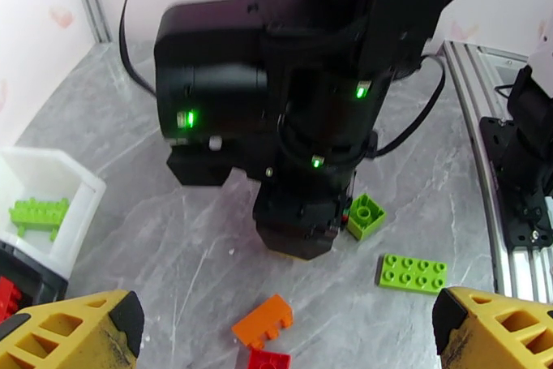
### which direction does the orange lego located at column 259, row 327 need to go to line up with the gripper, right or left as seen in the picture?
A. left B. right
B. right

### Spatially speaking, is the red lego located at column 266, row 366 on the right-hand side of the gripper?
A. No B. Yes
A. No

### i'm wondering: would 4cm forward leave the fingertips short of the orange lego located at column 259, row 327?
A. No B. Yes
B. Yes

